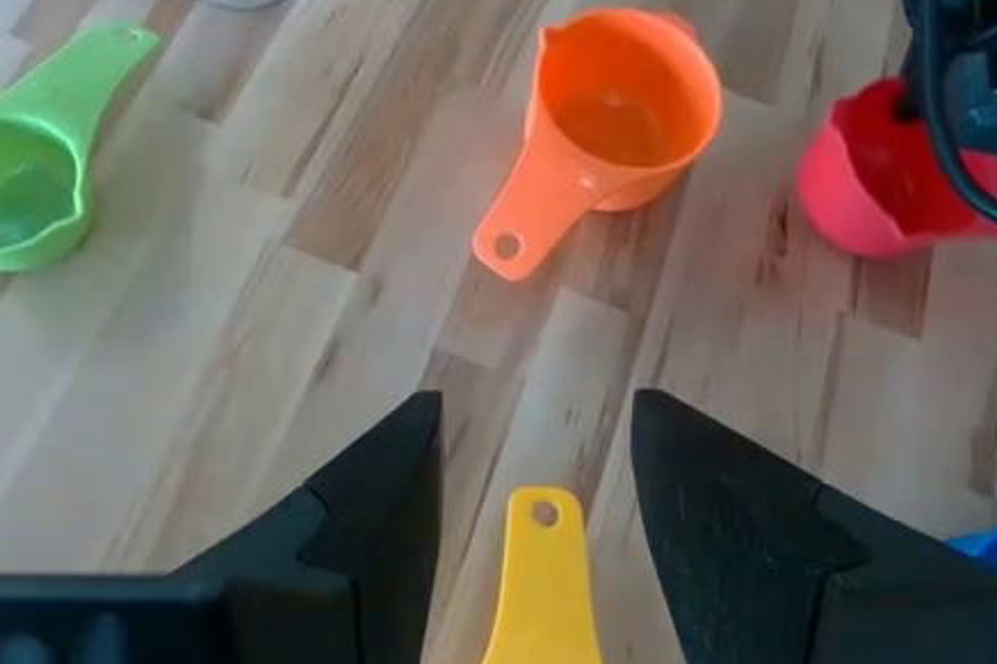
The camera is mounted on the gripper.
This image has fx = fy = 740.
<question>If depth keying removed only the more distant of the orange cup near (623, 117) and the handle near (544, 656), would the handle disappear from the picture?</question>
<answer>no</answer>
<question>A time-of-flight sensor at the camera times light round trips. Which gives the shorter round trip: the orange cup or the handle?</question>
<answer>the handle</answer>
